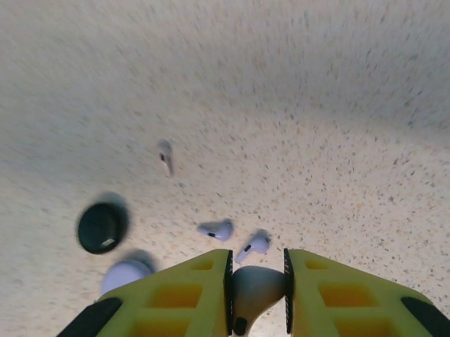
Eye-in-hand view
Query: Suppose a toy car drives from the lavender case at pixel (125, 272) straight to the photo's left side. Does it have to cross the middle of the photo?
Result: no
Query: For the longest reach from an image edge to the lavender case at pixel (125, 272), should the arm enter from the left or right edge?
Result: right
